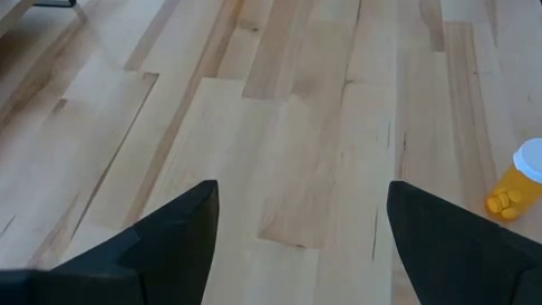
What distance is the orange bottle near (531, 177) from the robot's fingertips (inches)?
Roughly 6.2 in.
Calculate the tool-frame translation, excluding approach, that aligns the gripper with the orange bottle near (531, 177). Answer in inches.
Right 5.2 in, down 1.3 in.
